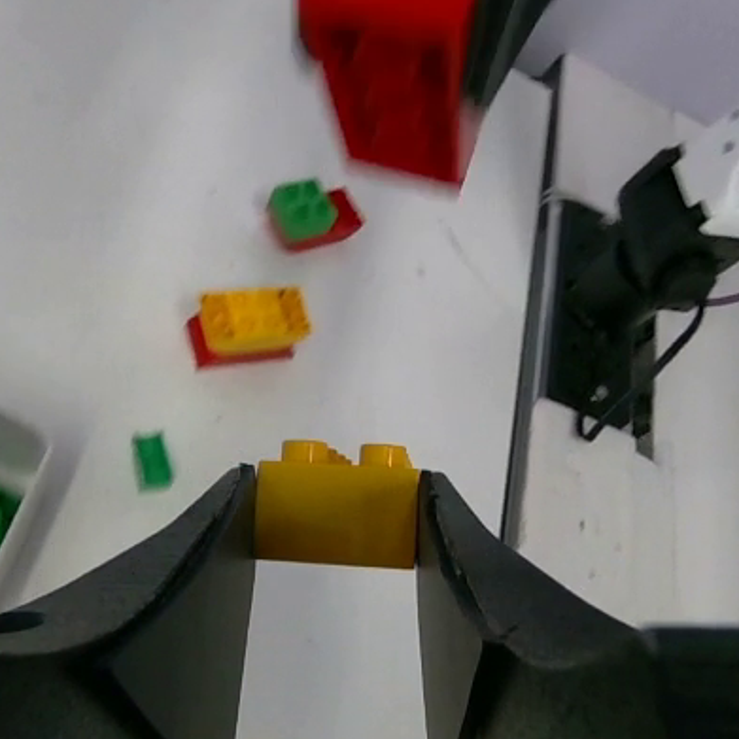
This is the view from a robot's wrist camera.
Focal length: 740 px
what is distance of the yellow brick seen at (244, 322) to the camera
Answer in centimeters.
42.3

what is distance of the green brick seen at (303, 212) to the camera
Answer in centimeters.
47.7

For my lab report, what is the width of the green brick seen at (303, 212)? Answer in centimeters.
3.7

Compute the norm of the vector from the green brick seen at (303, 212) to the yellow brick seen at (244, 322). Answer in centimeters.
9.8

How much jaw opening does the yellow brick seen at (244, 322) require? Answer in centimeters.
3.5

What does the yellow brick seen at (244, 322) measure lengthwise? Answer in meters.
0.062

